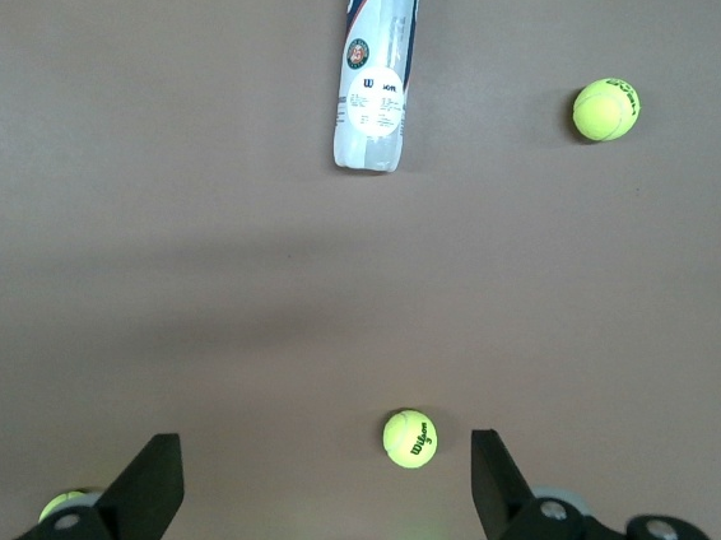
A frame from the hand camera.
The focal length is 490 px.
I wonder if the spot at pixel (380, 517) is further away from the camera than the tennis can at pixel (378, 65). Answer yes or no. Yes
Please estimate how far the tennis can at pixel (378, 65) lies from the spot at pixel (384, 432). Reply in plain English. Estimated: 43.0 centimetres.
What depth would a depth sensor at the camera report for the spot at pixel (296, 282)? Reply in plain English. The camera is 61.2 centimetres from the spot at pixel (296, 282).
